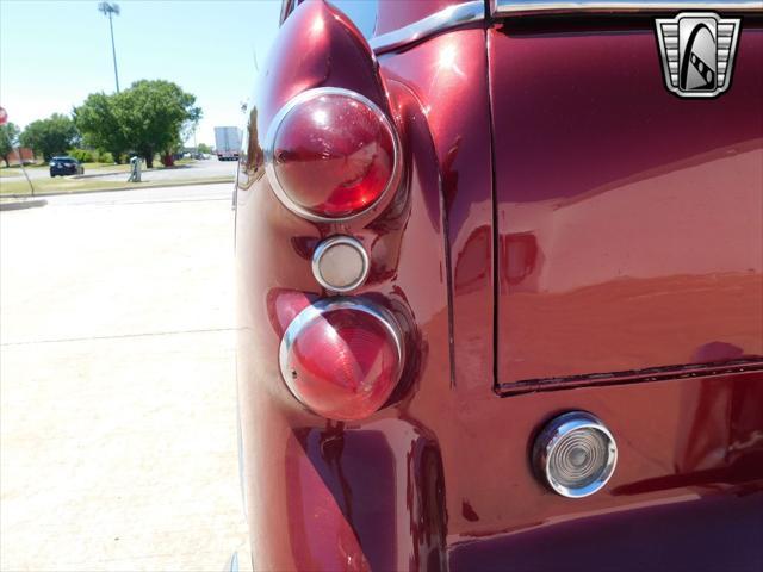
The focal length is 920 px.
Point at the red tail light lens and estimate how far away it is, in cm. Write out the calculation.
Pixel: (330, 154)
Endpoints: (275, 192), (385, 116)
Size in pixels = sqrt((385 - 275)**2 + (192 - 116)**2) = 134 px
True size ~ 11.7 cm
Distance from the camera = focal length * true size / size in pixels = 920 * 11.7 / 134 = 80.3 cm
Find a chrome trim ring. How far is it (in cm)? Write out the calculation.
Pixel: (272, 150)
Endpoints: (265, 160), (399, 142)
Size in pixels = sqrt((399 - 265)**2 + (160 - 142)**2) = 135 px
True size ~ 12.1 cm
Distance from the camera = focal length * true size / size in pixels = 920 * 12.1 / 135 = 82.5 cm
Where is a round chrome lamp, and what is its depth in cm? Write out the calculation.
Pixel: (575, 454)
Endpoints: (571, 411), (579, 497)
Size in pixels = sqrt((579 - 571)**2 + (497 - 411)**2) = 86 px
True size ~ 8.5 cm
Distance from the camera = focal length * true size / size in pixels = 920 * 8.5 / 86 = 90.9 cm
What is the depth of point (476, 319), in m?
0.877
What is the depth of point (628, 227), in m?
0.877
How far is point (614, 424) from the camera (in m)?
0.922
